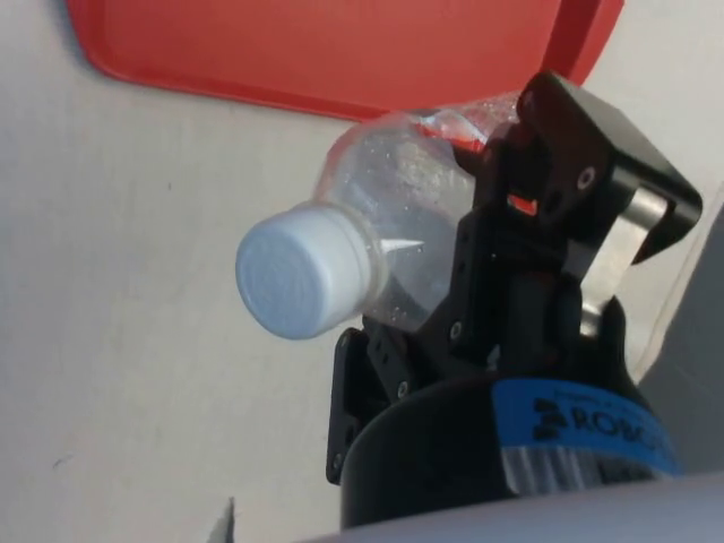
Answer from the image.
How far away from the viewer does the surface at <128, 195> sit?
I'd say 48.0 centimetres.
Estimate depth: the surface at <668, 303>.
Estimated at 71.6 centimetres.
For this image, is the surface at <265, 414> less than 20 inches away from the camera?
No.
